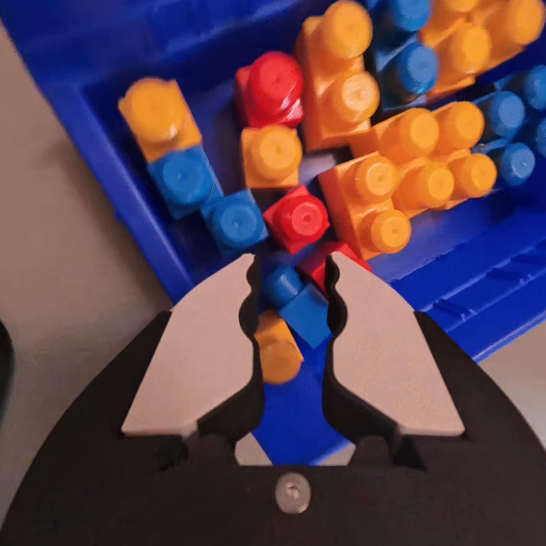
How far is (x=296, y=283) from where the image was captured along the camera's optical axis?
202 mm

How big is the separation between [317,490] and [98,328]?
0.207 metres

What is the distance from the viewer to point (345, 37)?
0.156 meters

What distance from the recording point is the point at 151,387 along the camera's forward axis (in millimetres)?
72

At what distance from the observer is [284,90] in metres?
0.155

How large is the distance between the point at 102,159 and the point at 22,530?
14.6cm

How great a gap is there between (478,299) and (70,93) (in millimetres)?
246

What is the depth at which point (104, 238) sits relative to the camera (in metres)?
0.207

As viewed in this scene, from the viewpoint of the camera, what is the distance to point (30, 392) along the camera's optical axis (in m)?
0.213

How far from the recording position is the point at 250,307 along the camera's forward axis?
10.0cm

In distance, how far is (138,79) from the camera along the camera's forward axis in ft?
0.530

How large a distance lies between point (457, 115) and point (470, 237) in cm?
11.9

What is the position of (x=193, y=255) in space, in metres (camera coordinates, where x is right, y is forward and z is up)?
(-0.053, 0.211, 0.011)

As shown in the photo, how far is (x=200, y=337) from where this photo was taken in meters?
0.086

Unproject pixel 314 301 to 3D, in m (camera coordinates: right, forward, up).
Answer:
(0.029, 0.203, -0.019)

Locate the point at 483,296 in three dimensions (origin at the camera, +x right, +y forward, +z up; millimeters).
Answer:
(135, 186, -15)

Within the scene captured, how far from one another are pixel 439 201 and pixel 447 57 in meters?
0.084
